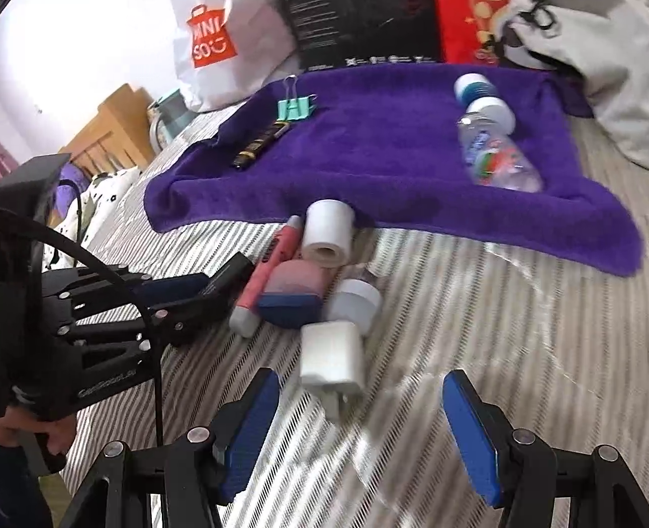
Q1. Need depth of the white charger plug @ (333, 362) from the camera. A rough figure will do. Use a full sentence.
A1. The range from the camera to the white charger plug @ (333, 362) is 0.12 m.

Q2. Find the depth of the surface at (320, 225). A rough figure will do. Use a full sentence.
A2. Along the camera's viewing axis, the surface at (320, 225) is 0.18 m out.

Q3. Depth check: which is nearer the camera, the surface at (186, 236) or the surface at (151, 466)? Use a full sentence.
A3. Depth-wise, of the surface at (186, 236) and the surface at (151, 466), the nearer is the surface at (151, 466).

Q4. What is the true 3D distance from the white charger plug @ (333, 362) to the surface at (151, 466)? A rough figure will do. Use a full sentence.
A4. Taking depth into account, the white charger plug @ (333, 362) and the surface at (151, 466) are 0.08 m apart.

